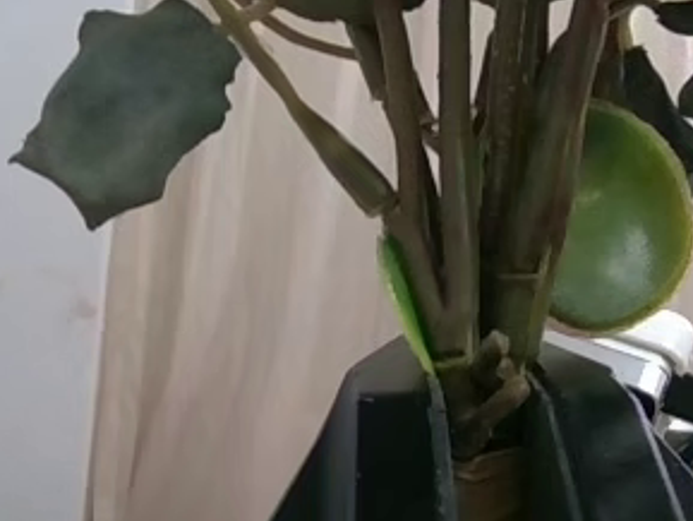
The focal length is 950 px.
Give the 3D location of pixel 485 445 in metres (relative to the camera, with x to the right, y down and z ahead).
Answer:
(0.013, 0.018, 0.089)

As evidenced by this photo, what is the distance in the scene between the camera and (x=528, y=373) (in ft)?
0.295

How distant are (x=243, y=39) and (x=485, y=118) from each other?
1.82 inches

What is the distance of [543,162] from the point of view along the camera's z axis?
0.088 metres

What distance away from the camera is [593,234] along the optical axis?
10.0cm

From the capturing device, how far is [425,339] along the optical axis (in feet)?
0.296

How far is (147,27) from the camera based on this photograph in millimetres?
111

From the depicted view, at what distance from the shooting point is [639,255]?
0.333 ft

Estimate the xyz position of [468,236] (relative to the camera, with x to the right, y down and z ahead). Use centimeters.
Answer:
(1.2, -0.2, 8.9)

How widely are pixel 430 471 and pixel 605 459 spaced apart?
0.047ft

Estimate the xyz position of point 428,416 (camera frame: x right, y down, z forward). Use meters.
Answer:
(0.007, 0.013, 0.080)

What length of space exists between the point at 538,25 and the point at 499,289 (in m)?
0.025

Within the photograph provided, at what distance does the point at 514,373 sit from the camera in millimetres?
88

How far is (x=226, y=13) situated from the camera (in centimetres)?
12.2

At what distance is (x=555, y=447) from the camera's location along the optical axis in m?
0.076
